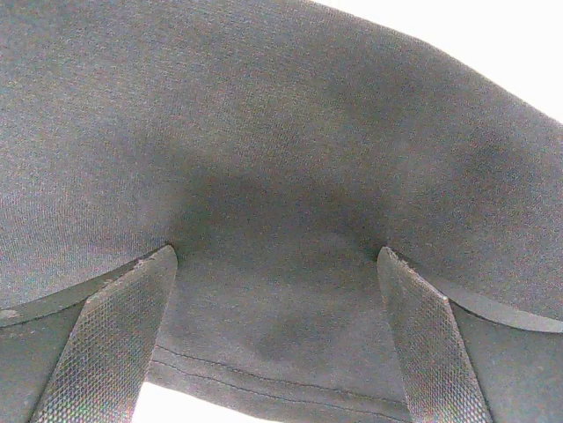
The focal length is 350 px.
(1) What's the z-distance of the spot at pixel [111, 279] from the camera, in centimetres?
Solution: 10.2 centimeters.
(2) Say the depth of the spot at pixel [514, 51]. I need it in centimetres.
Solution: 12.0 centimeters.
(3) What distance is the dark knit cloth at pixel [281, 132] from the camera at, in centimetres? Don't guess: give "unknown" if it isn't shown.
Solution: 12.7 centimeters.
